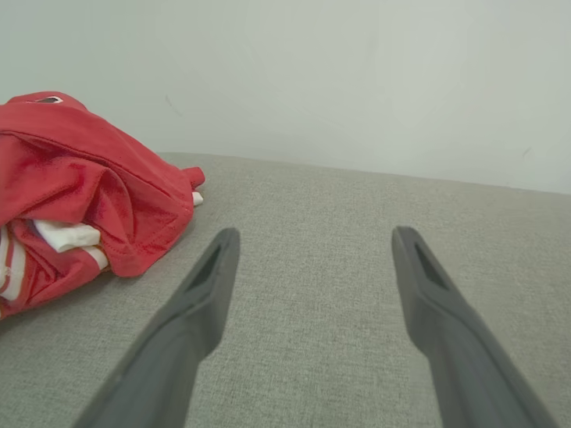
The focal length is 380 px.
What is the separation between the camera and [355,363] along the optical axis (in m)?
0.226

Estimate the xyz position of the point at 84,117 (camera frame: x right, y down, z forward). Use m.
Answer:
(-0.141, -0.068, 0.276)

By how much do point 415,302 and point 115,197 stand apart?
0.249m

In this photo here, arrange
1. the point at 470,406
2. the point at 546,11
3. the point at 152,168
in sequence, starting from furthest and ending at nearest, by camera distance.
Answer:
1. the point at 546,11
2. the point at 152,168
3. the point at 470,406

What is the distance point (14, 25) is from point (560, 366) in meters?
0.841

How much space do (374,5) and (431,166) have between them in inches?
10.33

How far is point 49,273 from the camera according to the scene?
0.834 ft

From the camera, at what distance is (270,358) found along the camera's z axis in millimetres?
231

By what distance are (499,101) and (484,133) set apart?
2.03 inches

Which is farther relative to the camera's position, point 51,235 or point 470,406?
point 51,235

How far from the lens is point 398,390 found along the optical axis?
21.2 centimetres

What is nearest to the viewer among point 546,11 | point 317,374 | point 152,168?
point 317,374

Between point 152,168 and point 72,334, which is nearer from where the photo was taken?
point 72,334

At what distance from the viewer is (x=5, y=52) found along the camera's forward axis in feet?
2.162

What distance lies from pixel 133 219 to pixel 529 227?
0.362 meters

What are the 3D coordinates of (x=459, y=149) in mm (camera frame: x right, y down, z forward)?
(284, -105, 604)

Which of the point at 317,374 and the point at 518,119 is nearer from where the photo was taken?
the point at 317,374

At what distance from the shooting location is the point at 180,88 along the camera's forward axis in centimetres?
63.9

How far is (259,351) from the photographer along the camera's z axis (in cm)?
23.5

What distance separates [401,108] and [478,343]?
0.573 metres

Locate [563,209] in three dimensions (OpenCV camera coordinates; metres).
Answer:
(0.307, -0.005, 0.395)

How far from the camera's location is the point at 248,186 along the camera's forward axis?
42.6cm

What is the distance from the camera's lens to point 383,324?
0.816 feet
